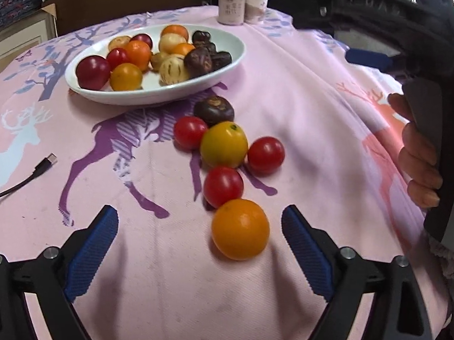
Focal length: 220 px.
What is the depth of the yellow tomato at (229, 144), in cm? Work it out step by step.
Physical size: about 3.6 cm
Endpoints: (201, 143), (248, 145)
Size in pixels = sqrt((248 - 201)^2 + (145 - 143)^2) = 47 px
Distance = focal length * physical size / size in pixels = 220 * 3.6 / 47 = 16.9 cm
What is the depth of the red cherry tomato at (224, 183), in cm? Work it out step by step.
Physical size: about 2.8 cm
Endpoints: (203, 193), (240, 176)
Size in pixels = sqrt((240 - 203)^2 + (193 - 176)^2) = 41 px
Distance = focal length * physical size / size in pixels = 220 * 2.8 / 41 = 15.0 cm
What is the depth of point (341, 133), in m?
0.199
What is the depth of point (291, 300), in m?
0.103
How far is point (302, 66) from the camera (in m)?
0.305
